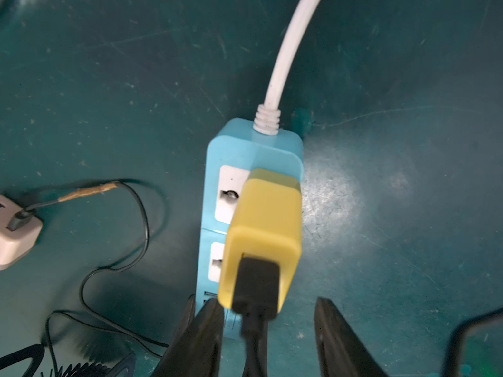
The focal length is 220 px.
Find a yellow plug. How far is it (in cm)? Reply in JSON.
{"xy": [264, 234], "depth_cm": 7.8}
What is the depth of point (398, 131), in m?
0.125
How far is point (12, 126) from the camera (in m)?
0.154
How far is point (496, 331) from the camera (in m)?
0.188
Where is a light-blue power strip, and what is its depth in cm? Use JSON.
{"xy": [243, 150], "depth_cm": 10.5}
